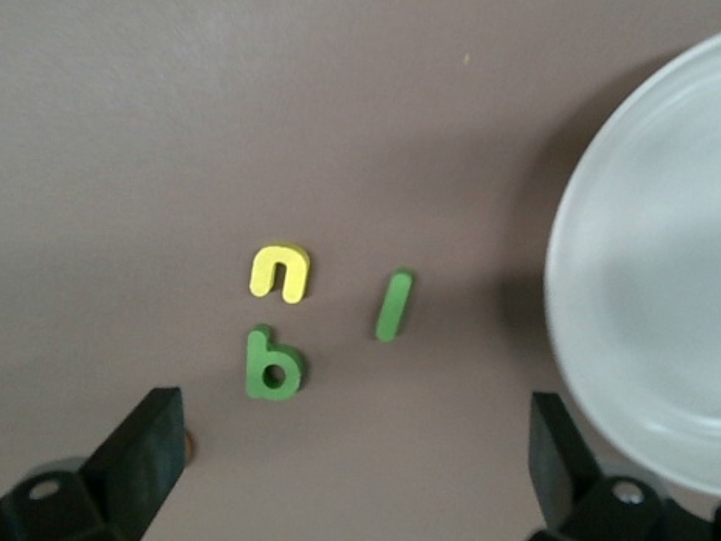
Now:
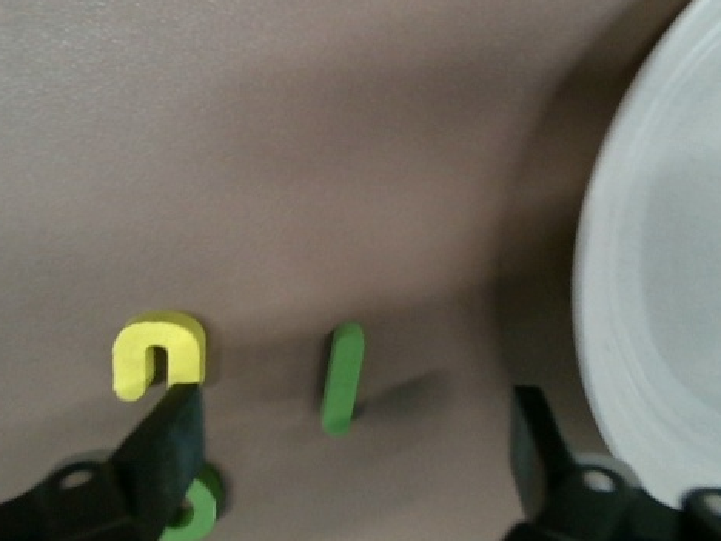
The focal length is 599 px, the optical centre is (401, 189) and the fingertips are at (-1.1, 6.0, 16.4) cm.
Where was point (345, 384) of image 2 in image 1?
[394, 310]
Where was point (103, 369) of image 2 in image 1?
[246, 271]
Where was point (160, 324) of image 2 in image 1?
[286, 249]
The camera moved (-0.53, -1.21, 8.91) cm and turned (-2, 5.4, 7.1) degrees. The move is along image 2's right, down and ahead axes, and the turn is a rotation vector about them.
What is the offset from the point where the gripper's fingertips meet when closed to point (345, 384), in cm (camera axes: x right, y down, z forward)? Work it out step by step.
In image 1: (394, 310)
Lens distortion: small
With the camera's turn undone = (394, 310) rotated by (2, -5.4, -7.1) degrees = (351, 292)
Shift in y = 292 - 384 = -92 px
Pixels from centre = 292 - 189 = 103 px
Depth = (focal length * move down - pixels from centre * move ahead) / shift = (599 * (-1.21) - 103 * 8.91) / (-92) = (-724.79 - 917.73) / (-92) = -1642.52 / (-92) = 17.9 cm
Right of the camera = (x - centre x) * depth / focal length = (345 - 401) * 17.9 / 599 = -1.7 cm
Down from the camera = (y - centre y) * depth / focal length = (384 - 189) * 17.9 / 599 = 5.8 cm
Offset = (right, down, depth) - fingertips = (-1.7, 5.8, 17.9) - (-1.1, 6.0, 16.4) = (-0.6, -0.2, 1.5) cm
If I closed now, would that point be between the fingertips? maybe
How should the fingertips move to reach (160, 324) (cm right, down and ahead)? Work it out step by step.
In image 1: (286, 249)
Lens distortion: small
With the camera's turn undone = (286, 249) rotated by (2, -5.4, -7.1) degrees = (234, 247)
Shift in y = 247 - 324 = -77 px
Pixels from centre = 247 - 189 = 58 px
Depth = (focal length * move down - pixels from centre * move ahead) / shift = (599 * (-1.21) - 58 * 8.91) / (-77) = (-724.79 - 516.78) / (-77) = -1241.57 / (-77) = 16.1 cm
Right of the camera = (x - centre x) * depth / focal length = (160 - 401) * 16.1 / 599 = -6.5 cm
Down from the camera = (y - centre y) * depth / focal length = (324 - 189) * 16.1 / 599 = 3.6 cm
Offset = (right, down, depth) - fingertips = (-6.5, 3.6, 16.1) - (-1.1, 6.0, 16.4) = (-5.4, -2.4, -0.3) cm
If I closed now, would that point be between the fingertips? no
